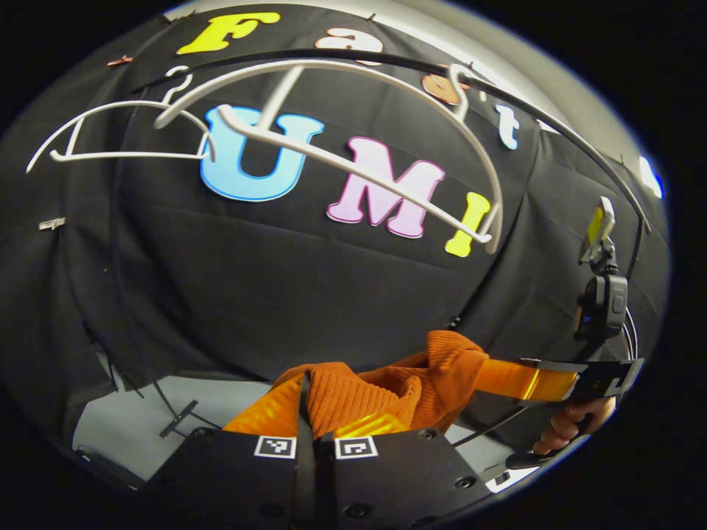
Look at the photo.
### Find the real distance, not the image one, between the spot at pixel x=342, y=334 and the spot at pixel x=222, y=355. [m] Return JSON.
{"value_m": 0.514}

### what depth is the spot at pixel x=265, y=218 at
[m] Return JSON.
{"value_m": 0.600}

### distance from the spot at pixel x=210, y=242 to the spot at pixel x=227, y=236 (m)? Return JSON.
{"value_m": 0.056}

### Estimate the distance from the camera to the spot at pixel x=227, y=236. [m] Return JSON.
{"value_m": 0.581}

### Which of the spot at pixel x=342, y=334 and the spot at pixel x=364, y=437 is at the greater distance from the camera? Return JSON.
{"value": "spot at pixel x=342, y=334"}

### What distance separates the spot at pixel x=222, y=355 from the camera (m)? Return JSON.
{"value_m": 0.792}

